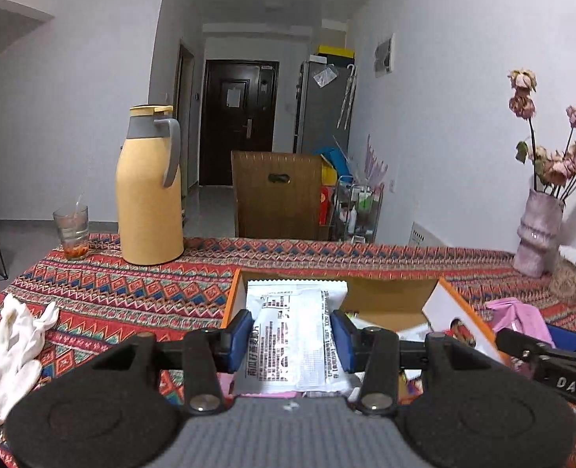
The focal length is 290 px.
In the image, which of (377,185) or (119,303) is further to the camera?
(377,185)

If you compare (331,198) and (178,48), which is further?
(178,48)

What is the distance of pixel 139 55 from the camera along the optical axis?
206.6 centimetres

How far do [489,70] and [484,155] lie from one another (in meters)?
0.390

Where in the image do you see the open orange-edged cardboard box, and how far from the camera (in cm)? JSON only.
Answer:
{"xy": [383, 296], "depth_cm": 43.6}

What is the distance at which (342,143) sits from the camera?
118.35 inches

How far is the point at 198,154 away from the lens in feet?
15.056

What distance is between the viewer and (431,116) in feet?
4.628

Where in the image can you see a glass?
(71, 230)

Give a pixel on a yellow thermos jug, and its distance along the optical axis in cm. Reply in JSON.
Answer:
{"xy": [149, 190], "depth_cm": 49.3}

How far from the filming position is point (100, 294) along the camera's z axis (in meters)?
0.419

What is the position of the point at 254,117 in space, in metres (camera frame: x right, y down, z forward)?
(-0.547, -1.889, 4.495)

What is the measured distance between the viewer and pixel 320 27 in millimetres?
3104

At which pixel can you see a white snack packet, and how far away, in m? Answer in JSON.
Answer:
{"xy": [295, 332], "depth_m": 0.135}

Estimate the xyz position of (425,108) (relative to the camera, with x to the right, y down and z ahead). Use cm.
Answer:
(79.4, -73.7, 147.3)

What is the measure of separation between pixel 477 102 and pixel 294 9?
325.9cm

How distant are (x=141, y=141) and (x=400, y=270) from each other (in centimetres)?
59.3

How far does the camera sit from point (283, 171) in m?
1.207

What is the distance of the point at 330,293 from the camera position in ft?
0.520

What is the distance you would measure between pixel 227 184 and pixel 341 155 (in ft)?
8.566

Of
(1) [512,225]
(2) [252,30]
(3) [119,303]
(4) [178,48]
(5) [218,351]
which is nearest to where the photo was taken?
(5) [218,351]
